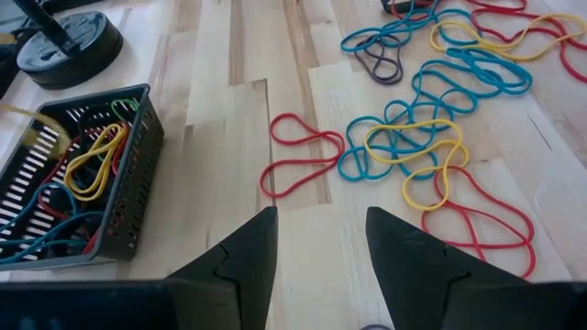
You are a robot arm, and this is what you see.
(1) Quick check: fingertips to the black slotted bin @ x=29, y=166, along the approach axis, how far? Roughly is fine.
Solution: 137mm
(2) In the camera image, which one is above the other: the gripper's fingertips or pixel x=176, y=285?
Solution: The gripper's fingertips
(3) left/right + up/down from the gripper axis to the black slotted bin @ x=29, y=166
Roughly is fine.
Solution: Left: 236mm; down: 29mm
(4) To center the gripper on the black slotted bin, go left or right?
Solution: Left
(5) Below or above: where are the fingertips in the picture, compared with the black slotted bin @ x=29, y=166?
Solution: Below
